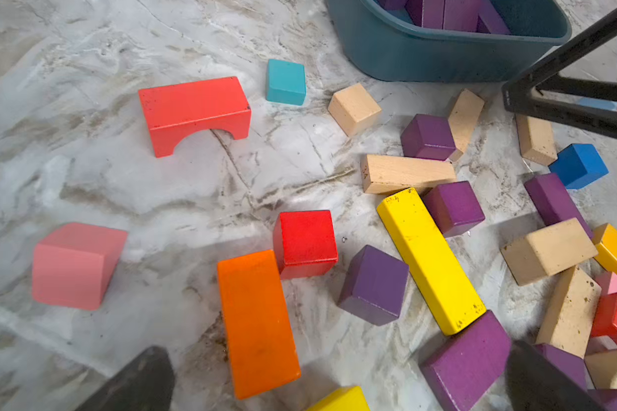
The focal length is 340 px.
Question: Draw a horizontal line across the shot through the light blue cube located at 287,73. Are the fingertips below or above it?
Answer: below

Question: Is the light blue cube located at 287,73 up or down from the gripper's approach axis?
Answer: up

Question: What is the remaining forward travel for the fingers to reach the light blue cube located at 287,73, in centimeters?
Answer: about 19.1 centimeters

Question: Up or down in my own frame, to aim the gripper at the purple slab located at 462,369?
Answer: down

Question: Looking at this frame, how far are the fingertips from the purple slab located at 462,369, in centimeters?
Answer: about 13.0 centimeters

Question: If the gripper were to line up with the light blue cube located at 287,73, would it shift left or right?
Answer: left

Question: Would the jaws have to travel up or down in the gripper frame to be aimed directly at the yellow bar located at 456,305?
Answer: down

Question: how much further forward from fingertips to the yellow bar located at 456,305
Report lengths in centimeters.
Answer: about 8.6 centimeters

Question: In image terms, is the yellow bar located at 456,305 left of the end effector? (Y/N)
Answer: N

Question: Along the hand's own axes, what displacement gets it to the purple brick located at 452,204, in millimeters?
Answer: right 75 millimeters, down 35 millimeters, forward 128 millimeters

